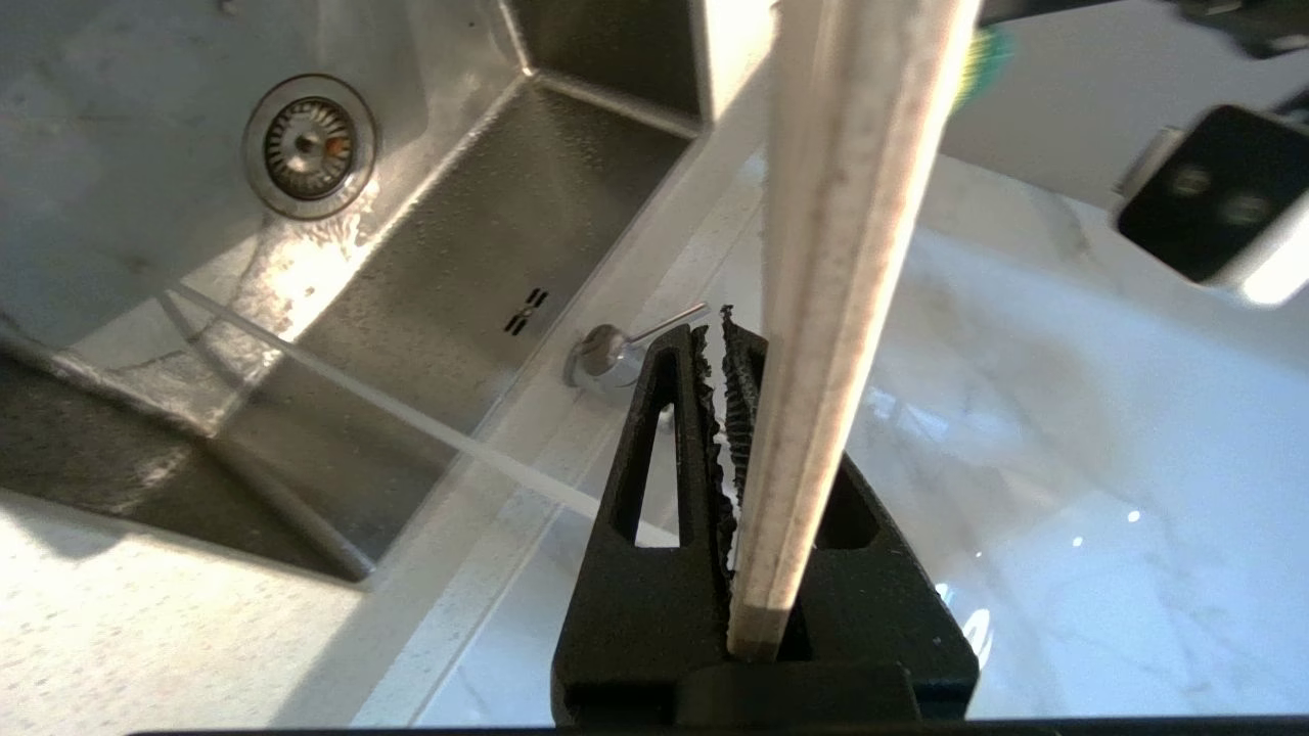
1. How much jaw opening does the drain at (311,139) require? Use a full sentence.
For the drain at (311,139), the width is 10.6 cm.
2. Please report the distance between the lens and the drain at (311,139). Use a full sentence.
The camera's distance to the drain at (311,139) comes out to 52.1 cm.
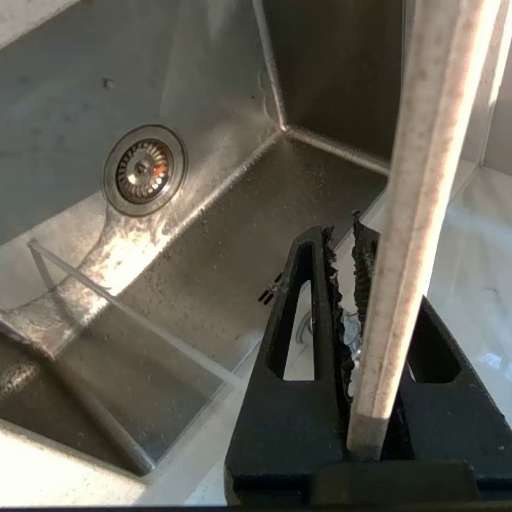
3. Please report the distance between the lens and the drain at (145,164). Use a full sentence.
The camera's distance to the drain at (145,164) comes out to 55.0 cm.
